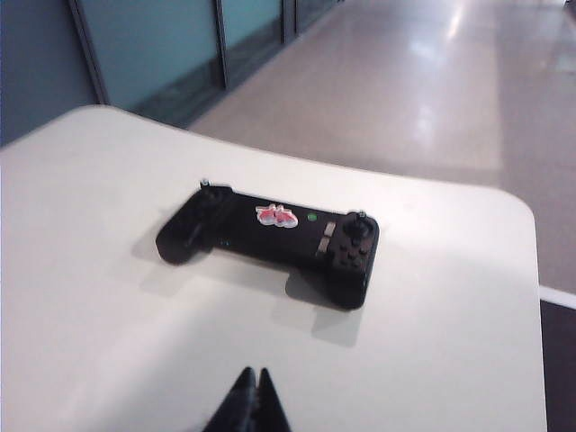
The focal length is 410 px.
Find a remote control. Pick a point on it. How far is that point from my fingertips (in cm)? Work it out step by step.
Where the fingertips would meet: at (254, 374), depth ≈ 9.6 cm
Remote control: at (335, 245), depth ≈ 39.7 cm
Ahead = object depth - fingertip depth = 39.7 - 9.6 = 30.1 cm
Right of the fingertips ≈ 5.0 cm
Down from the fingertips ≈ -0.8 cm
Distance = sqrt(ahead^2 + right^2 + down^2) = sqrt(30.1^2 + 5.0^2 + (-0.8)^2) = 30.5 cm
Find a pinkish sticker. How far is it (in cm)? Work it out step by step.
Location: (271, 215)
Opposite edges: (257, 213), (296, 217)
Apparent size = sqrt((296 - 257)^2 + (217 - 213)^2) = 39 px
Physical size ≈ 4.4 cm
Depth = focal length * physical size / apparent size = 410 * 4.4 / 39 = 46.3 cm
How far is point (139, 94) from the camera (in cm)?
187.2
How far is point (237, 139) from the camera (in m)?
2.158
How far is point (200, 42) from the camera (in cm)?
224.1
